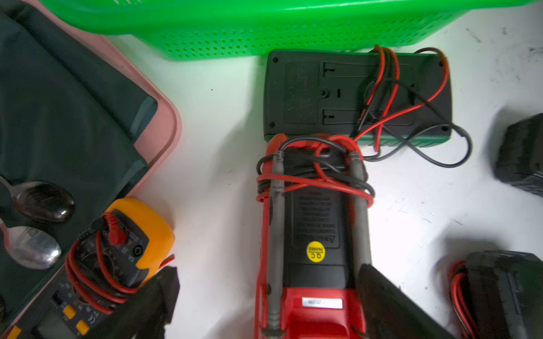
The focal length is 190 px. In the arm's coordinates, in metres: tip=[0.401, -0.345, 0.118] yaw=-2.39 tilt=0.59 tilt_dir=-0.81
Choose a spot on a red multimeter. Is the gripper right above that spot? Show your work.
Red multimeter: pixel (314, 223)
Where the gripper would land: (268, 259)
Gap right in the image ≈ 0.030 m
Gap up in the image ≈ 0.019 m
Image right, in the arm's axes = (cos(yaw), sin(yaw)) = (cos(-2.39), sin(-2.39)) = (-0.731, -0.683)
Image up, in the arm's axes = (-sin(yaw), cos(yaw)) = (0.683, -0.731)
Move = gap right × image right + gap up × image up = 0.030 × (-0.731, -0.683) + 0.019 × (0.683, -0.731) = (-0.009, -0.034) m
Goal = tip + move = (0.401, -0.345) + (-0.009, -0.034) = (0.392, -0.379) m
Distance to move = √((-0.009)² + (-0.034)²) = 0.035 m
Lined up (within 0.02 m)? 0.035 ≥ 0.02, so no
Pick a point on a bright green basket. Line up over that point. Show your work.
Bright green basket: pixel (293, 38)
Where the gripper would land: (268, 259)
Gap right in the image ≈ 0.022 m
Gap up in the image ≈ 0.166 m
Image right, in the arm's axes = (cos(yaw), sin(yaw)) = (cos(-2.39), sin(-2.39)) = (-0.731, -0.683)
Image up, in the arm's axes = (-sin(yaw), cos(yaw)) = (0.683, -0.731)
Move = gap right × image right + gap up × image up = 0.022 × (-0.731, -0.683) + 0.166 × (0.683, -0.731) = (0.097, -0.136) m
Goal = tip + move = (0.401, -0.345) + (0.097, -0.136) = (0.498, -0.481) m
Distance to move = √(0.097² + (-0.136)²) = 0.167 m
Already lined up (within 0.02 m)? 0.167 ≥ 0.02, so no
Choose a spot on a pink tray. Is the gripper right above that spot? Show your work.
Pink tray: pixel (169, 123)
Where the gripper would land: (268, 259)
Gap right in the image ≈ -0.105 m
Gap up in the image ≈ 0.105 m
Image right, in the arm's axes = (cos(yaw), sin(yaw)) = (cos(-2.39), sin(-2.39)) = (-0.731, -0.683)
Image up, in the arm's axes = (-sin(yaw), cos(yaw)) = (0.683, -0.731)
Move = gap right × image right + gap up × image up = -0.105 × (-0.731, -0.683) + 0.105 × (0.683, -0.731) = (0.148, -0.005) m
Goal = tip + move = (0.401, -0.345) + (0.148, -0.005) = (0.549, -0.350) m
Distance to move = √(0.148² + (-0.005)²) = 0.148 m
Lined up (within 0.02 m)? 0.148 ≥ 0.02, so no
